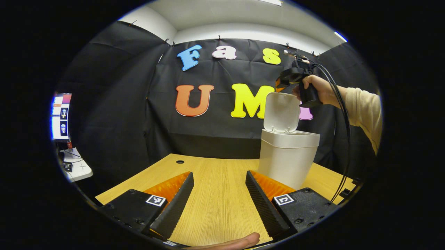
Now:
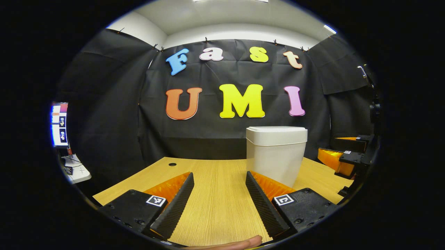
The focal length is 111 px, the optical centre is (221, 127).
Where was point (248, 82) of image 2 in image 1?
[260, 83]
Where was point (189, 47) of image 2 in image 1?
[202, 44]
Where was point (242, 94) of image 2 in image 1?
[254, 95]
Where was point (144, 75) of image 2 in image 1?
[153, 68]
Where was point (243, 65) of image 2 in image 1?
[255, 65]
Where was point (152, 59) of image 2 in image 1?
[162, 53]
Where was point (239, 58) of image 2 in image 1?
[252, 58]
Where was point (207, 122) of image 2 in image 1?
[217, 121]
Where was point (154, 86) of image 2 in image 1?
[164, 81]
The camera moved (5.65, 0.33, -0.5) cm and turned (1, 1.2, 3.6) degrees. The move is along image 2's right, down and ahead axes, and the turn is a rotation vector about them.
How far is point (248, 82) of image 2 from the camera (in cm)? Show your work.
Match in image 1: (260, 83)
Lens distortion: too large to triangulate
Depth ≈ 81.6 cm
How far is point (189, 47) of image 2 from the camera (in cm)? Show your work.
Match in image 1: (202, 44)
Lens distortion: too large to triangulate
Depth ≈ 80.4 cm
